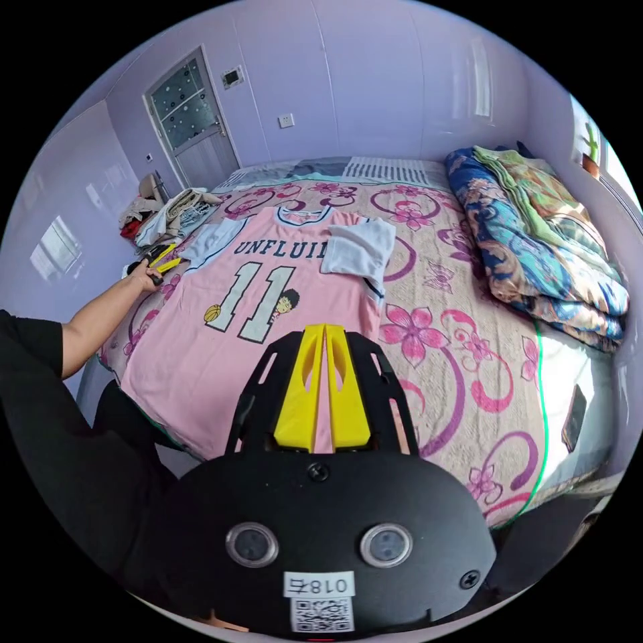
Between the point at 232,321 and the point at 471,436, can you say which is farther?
the point at 232,321

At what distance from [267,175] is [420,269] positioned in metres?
1.217

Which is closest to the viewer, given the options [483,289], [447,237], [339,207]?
[483,289]

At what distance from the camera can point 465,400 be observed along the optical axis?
0.262 m

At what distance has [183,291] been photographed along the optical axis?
1.618 feet

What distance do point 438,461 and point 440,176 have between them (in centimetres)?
129.5

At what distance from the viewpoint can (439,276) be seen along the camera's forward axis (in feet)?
1.329

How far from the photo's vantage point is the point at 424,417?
0.860ft

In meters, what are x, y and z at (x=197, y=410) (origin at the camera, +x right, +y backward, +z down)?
(-0.247, -0.310, 0.165)

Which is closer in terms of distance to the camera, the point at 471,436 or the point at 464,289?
the point at 471,436

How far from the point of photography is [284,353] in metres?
0.095

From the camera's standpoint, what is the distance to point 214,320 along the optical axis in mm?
418

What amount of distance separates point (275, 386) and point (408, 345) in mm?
308

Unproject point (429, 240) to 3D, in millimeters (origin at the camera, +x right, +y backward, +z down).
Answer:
(316, -470, -253)

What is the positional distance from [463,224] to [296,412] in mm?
747

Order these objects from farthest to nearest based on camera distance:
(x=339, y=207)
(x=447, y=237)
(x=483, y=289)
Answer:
(x=339, y=207) > (x=447, y=237) > (x=483, y=289)

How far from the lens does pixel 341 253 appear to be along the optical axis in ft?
1.485

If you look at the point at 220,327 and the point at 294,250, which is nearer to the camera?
the point at 220,327

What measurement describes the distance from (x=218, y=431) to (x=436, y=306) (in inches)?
19.86

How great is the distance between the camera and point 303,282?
0.438m

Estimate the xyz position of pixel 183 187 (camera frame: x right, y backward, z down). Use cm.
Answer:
(-163.0, -149.5, -164.4)

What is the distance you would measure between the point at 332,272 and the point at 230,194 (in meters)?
1.007

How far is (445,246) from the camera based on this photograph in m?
0.450
